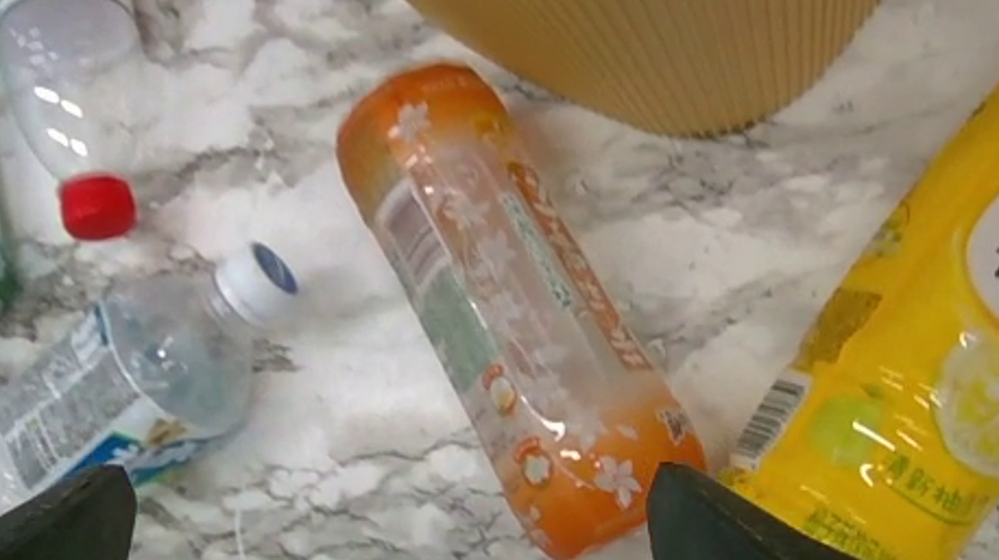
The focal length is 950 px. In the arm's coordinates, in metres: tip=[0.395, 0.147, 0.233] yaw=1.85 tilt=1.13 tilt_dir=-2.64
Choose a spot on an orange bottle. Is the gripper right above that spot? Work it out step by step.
Orange bottle: at (559, 384)
Going straight down, the gripper lands at: (610, 517)
Error right in the picture ≈ -0.013 m
Error up in the picture ≈ 0.041 m
Picture right, in the arm's axes = (cos(yaw), sin(yaw)) = (cos(1.85), sin(1.85)) = (-0.276, 0.961)
Picture up, in the arm's axes = (-sin(yaw), cos(yaw)) = (-0.961, -0.276)
Move = error right × picture right + error up × picture up = -0.013 × (-0.276, 0.961) + 0.041 × (-0.961, -0.276) = (-0.036, -0.024) m
Goal = tip + move = (0.395, 0.147) + (-0.036, -0.024) = (0.359, 0.123) m
Distance to move = √((-0.036)² + (-0.024)²) = 0.043 m
Lined up (within 0.02 m)? 0.043 ≥ 0.02, so no
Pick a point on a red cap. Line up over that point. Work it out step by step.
Red cap: at (97, 195)
Going straight down, the gripper lands at: (610, 517)
Error right in the picture ≈ -0.218 m
Error up in the picture ≈ 0.145 m
Picture right, in the arm's axes = (cos(yaw), sin(yaw)) = (cos(1.85), sin(1.85)) = (-0.276, 0.961)
Picture up, in the arm's axes = (-sin(yaw), cos(yaw)) = (-0.961, -0.276)
Move = error right × picture right + error up × picture up = -0.218 × (-0.276, 0.961) + 0.145 × (-0.961, -0.276) = (-0.079, -0.250) m
Goal = tip + move = (0.395, 0.147) + (-0.079, -0.250) = (0.316, -0.103) m
Distance to move = √((-0.079)² + (-0.250)²) = 0.262 m
Lined up before moving (within 0.02 m)? 0.262 ≥ 0.02, so no
